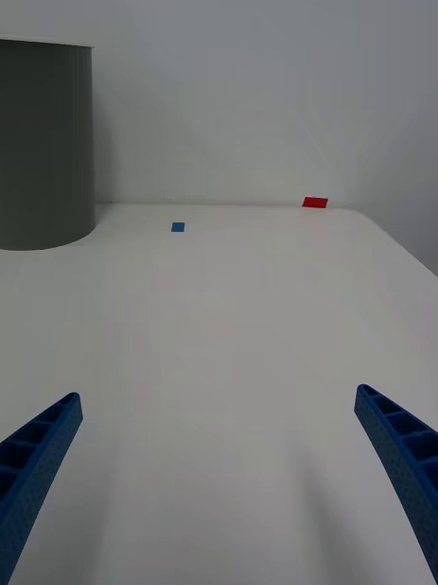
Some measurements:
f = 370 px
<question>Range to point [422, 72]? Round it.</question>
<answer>56 cm</answer>
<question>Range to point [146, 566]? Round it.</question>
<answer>18 cm</answer>
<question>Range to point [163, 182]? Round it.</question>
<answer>62 cm</answer>
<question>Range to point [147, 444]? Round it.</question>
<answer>24 cm</answer>
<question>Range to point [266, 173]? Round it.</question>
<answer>63 cm</answer>
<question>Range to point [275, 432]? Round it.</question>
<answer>25 cm</answer>
